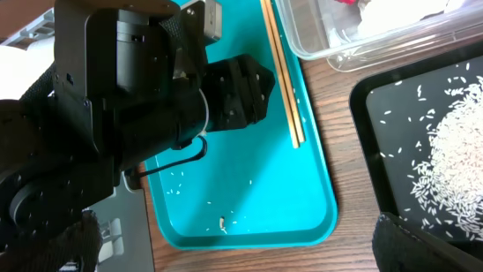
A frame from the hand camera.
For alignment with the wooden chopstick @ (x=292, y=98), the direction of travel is right.
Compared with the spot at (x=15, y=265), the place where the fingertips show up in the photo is higher.
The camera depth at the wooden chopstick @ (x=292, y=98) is 0.353 m.
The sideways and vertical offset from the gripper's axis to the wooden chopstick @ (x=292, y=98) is 0.068 m right and 0.049 m down.
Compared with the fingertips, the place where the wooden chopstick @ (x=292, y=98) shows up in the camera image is higher.
